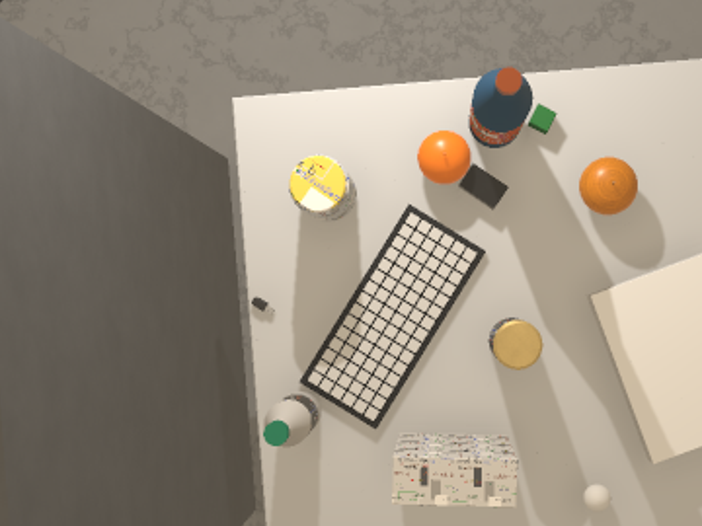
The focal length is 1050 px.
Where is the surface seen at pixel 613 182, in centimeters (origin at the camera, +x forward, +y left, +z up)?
(140.5, -35.7, 11.0)

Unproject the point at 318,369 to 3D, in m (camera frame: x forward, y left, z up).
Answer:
(1.499, 0.045, -0.153)

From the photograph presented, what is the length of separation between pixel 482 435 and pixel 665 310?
0.31m

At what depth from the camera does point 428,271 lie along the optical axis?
149.0cm

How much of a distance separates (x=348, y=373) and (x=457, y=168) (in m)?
0.33

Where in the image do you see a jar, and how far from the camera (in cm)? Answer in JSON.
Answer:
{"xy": [322, 187], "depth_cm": 137.5}

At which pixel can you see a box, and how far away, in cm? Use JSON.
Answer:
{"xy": [681, 357], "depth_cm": 143.2}

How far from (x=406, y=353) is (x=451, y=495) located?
0.27 meters

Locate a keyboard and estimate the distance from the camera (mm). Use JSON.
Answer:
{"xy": [392, 316], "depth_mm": 1495}

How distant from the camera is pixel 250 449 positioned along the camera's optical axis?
2214mm

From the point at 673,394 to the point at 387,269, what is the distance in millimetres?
440

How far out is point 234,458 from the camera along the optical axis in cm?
204.8

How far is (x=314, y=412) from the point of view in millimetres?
1447

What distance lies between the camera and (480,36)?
2.20 meters

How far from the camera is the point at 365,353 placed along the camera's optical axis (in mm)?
1494

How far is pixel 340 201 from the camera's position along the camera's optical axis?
54.35 inches

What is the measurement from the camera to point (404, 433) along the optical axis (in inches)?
58.75

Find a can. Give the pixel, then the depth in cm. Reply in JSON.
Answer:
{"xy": [515, 343], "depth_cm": 137.3}
